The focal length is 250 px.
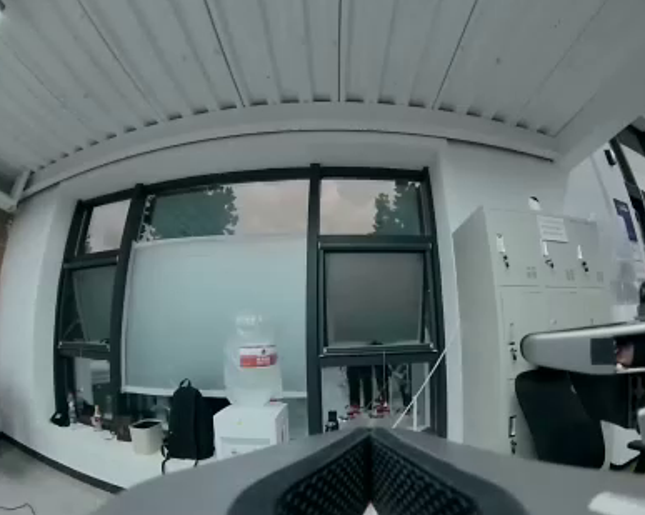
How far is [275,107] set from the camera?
74.81 inches

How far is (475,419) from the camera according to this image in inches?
40.15

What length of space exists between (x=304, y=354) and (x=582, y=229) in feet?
6.683

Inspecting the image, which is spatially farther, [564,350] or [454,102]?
[454,102]

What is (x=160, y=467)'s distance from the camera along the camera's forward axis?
1206mm

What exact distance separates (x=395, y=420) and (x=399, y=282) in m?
1.091

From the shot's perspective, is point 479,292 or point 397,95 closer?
point 479,292

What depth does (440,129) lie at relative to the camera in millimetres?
1790

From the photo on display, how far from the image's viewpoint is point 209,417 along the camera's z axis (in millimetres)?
1484

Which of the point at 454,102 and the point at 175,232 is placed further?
the point at 175,232

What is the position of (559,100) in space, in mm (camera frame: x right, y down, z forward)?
(1767, -1379, 1364)

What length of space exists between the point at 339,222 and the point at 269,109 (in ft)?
3.439

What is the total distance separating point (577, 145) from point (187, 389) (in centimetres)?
363.5

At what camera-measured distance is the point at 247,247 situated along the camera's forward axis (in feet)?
6.618

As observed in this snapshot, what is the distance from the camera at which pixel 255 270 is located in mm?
1948

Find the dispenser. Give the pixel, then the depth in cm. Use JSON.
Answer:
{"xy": [252, 417], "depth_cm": 98.9}

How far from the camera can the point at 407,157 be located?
6.440 ft

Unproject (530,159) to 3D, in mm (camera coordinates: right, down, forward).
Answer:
(1788, -978, 1767)
